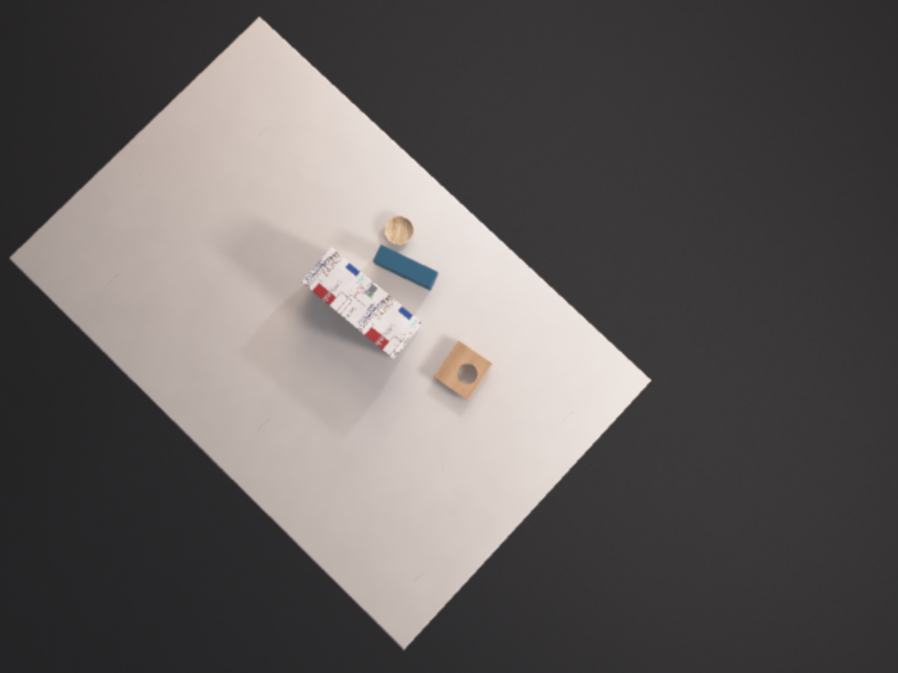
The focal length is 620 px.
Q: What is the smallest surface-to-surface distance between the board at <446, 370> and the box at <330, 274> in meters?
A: 0.07
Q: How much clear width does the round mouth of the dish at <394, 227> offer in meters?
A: 0.05
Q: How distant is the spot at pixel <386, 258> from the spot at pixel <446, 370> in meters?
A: 0.22
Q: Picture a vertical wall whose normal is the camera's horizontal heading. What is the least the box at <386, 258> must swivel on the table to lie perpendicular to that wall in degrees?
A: 68
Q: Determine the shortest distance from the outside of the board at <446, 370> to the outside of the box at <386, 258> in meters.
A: 0.10
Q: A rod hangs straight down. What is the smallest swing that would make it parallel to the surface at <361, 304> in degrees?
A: 90
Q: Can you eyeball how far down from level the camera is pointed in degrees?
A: 85
